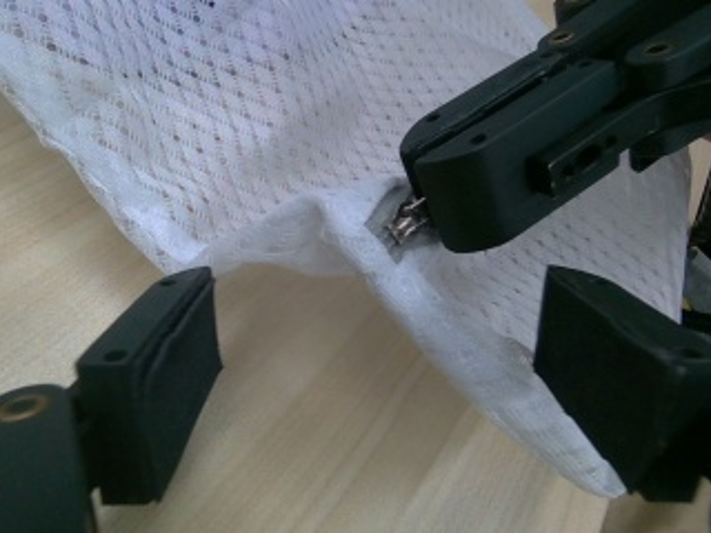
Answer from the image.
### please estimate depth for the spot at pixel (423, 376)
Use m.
Somewhere near 0.163 m.

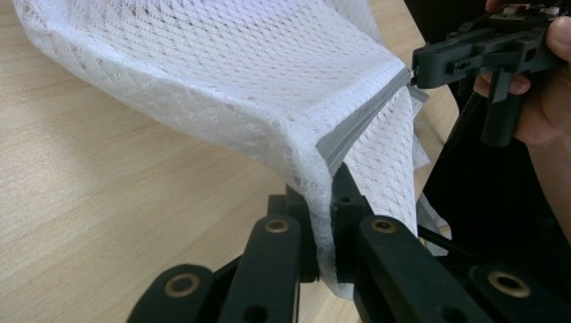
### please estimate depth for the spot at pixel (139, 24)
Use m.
Somewhere near 0.132 m.

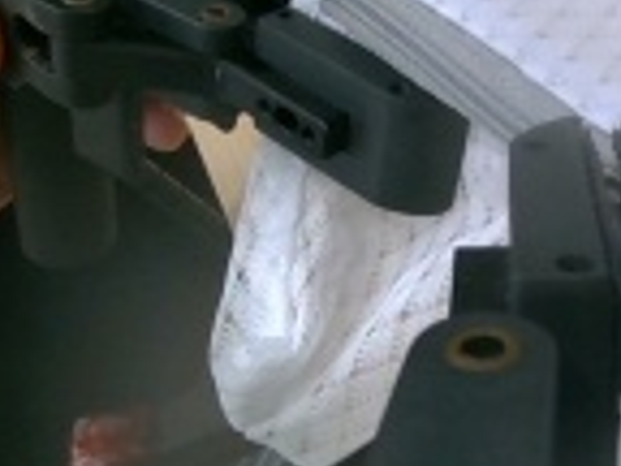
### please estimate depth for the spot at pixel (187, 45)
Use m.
Somewhere near 0.156 m.

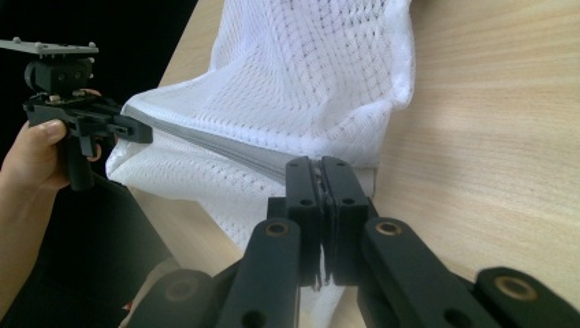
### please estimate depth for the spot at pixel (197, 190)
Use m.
Somewhere near 0.206 m.

